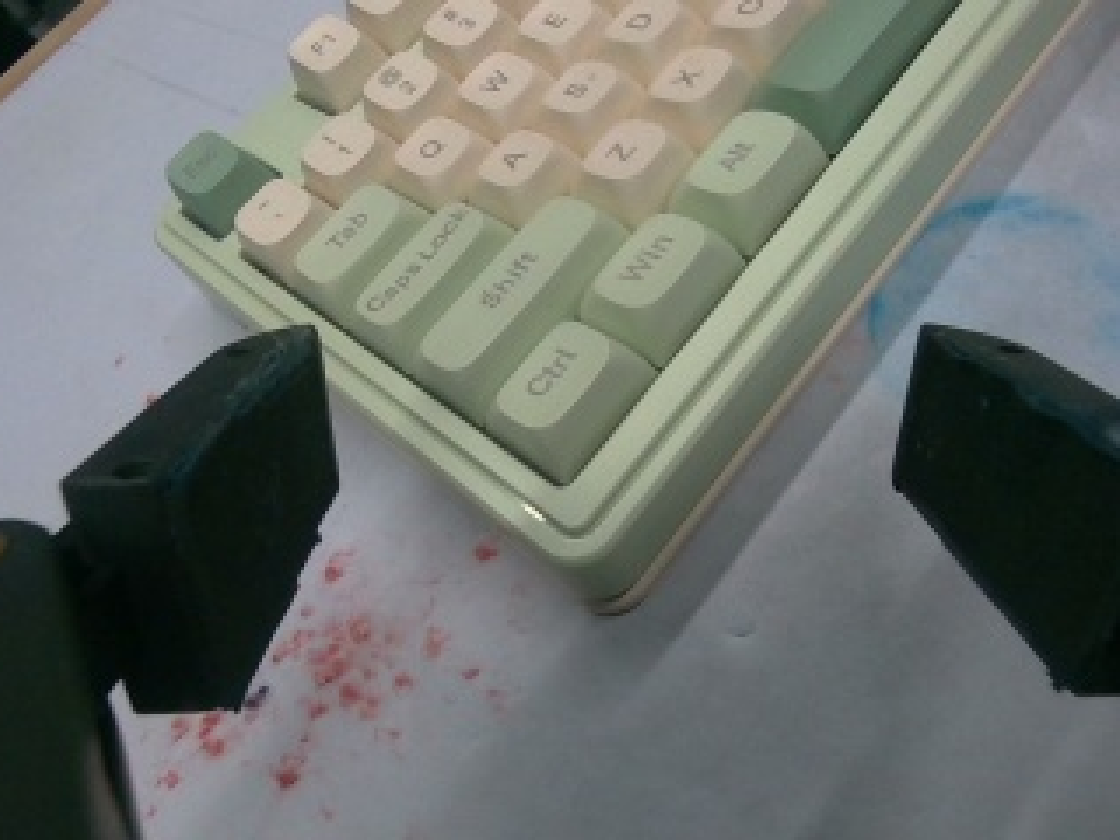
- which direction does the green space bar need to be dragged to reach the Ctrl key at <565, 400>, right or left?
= left
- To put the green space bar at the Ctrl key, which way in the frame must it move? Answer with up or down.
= down
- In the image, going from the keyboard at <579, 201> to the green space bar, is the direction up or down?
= up
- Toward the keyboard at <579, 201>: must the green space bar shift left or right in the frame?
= left
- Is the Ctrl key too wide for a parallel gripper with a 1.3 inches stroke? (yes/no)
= No.
